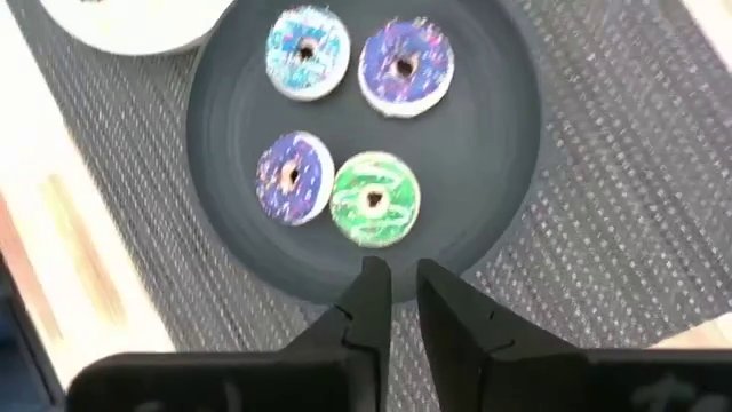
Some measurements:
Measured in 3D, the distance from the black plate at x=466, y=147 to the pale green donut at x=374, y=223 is 6.4 centimetres.
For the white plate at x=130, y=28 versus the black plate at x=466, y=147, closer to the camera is the black plate.
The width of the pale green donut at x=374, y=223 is 4.7 centimetres.
